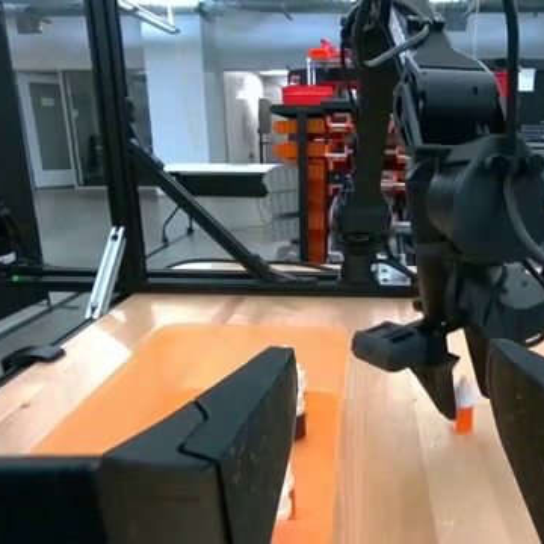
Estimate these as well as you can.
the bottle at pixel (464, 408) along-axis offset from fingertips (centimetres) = 26.1
